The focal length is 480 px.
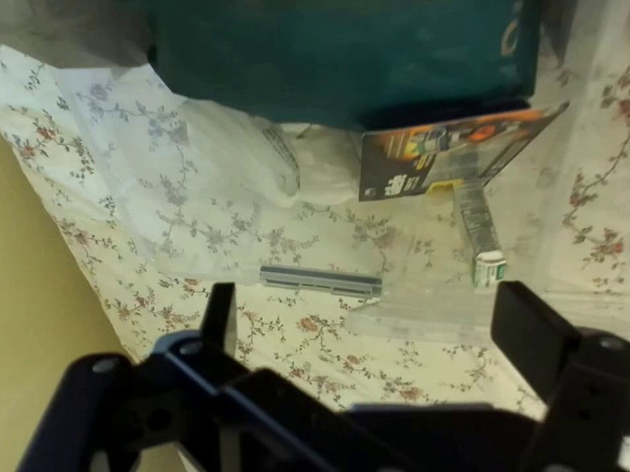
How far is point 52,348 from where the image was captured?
1.032 meters

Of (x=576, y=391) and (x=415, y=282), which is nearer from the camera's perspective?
(x=576, y=391)

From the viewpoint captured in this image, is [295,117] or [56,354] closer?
[295,117]

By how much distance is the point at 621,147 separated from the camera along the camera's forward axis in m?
0.548

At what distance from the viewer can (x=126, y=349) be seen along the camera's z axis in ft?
3.533

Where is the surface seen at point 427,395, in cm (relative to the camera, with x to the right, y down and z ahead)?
(20.6, 29.5, 90.2)

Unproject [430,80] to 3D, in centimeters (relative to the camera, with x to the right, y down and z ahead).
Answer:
(7.7, -10.5, 33.3)

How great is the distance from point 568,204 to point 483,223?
0.784 feet

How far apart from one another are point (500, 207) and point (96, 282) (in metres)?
0.736

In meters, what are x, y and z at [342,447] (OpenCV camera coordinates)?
(0.004, 0.033, 0.075)

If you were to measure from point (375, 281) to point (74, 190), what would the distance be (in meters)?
0.558

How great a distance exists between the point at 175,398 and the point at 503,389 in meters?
0.834

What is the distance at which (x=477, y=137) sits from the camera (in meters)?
0.357

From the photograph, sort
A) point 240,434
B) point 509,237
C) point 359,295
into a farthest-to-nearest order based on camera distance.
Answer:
point 509,237 > point 359,295 > point 240,434

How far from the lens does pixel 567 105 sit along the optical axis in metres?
0.318

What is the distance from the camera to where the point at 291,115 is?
0.373 metres

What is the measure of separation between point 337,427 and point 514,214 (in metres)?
0.610

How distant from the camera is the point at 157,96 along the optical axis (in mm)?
635

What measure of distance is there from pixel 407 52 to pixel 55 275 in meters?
0.934

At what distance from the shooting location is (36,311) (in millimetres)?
968

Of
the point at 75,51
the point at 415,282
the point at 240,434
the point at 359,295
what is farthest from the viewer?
the point at 415,282

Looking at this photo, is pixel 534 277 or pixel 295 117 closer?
pixel 295 117

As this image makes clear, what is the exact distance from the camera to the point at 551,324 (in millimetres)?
134
